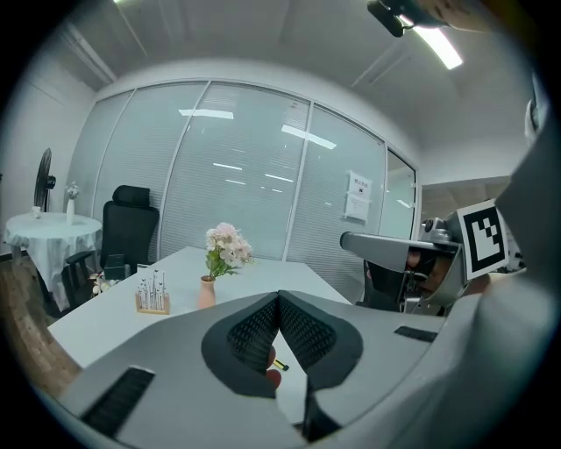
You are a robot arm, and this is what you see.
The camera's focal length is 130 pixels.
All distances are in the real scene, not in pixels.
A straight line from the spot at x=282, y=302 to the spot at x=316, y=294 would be 627 mm long.
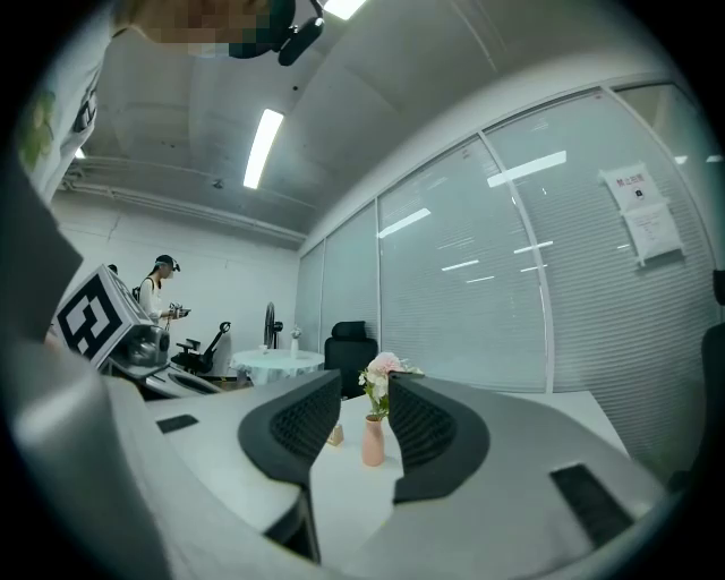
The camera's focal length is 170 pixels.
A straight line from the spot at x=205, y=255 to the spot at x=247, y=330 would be 1539 mm long.
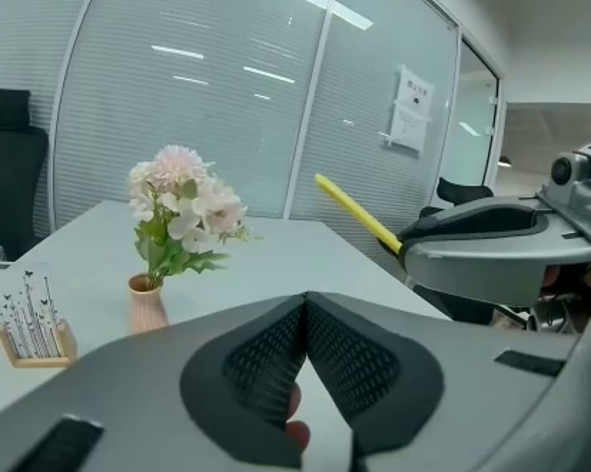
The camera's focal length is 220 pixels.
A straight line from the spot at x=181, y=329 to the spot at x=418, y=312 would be 573 mm long.
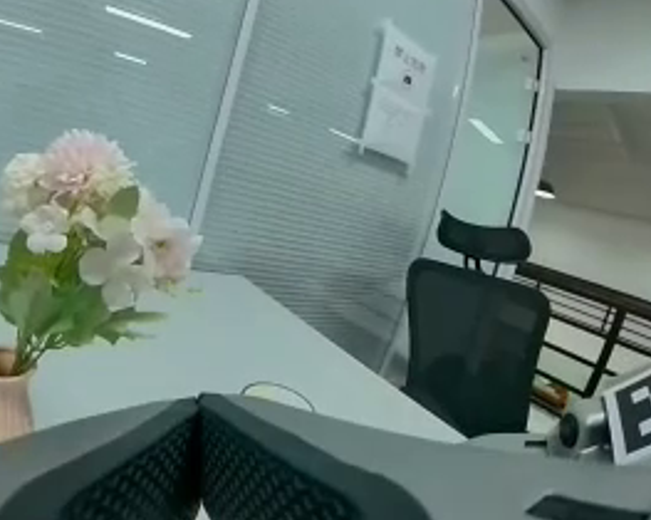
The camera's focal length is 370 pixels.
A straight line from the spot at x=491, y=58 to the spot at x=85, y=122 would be 1981 mm long.
